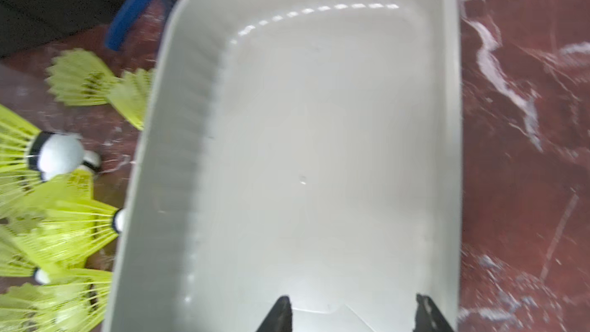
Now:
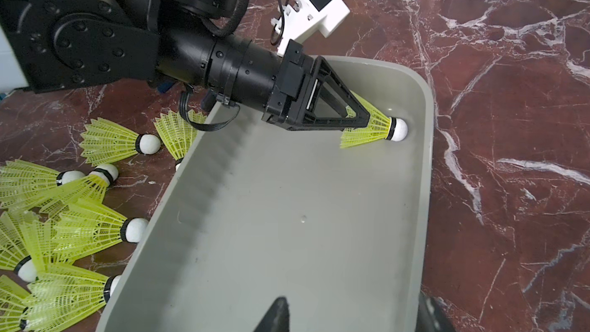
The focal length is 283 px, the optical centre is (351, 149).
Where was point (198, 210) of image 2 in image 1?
[182, 190]
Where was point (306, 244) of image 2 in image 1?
[311, 210]
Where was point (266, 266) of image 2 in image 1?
[271, 241]
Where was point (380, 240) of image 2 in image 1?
[401, 193]
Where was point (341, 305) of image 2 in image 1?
[363, 277]
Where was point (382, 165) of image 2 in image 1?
[391, 92]
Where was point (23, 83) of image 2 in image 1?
moved
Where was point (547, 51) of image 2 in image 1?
out of view
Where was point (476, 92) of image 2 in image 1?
out of view
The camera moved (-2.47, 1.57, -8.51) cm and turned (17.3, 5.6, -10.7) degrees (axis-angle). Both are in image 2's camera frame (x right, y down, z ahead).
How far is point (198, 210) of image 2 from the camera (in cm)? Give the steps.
Match in image 1: (182, 190)
Lens distortion: small
Corrected for the turn = (182, 190) rotated by (-17.3, -5.6, 10.7) degrees = (112, 248)
Shift in x = 112 - 198 = -86 px
Pixels from centre = 112 - 351 = -239 px
Depth = (focal length × move right - pixels from centre × move ahead) / shift = (283 × (-2.47) - (-239) × (-8.51)) / (-86) = (-699.01 - 2033.89) / (-86) = -2732.9 / (-86) = 31.8 cm
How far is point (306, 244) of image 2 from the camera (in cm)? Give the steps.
Match in image 1: (311, 210)
Lens distortion: small, but non-square pixels can throw off triangulation
Depth by eye ≈ 30.3 cm
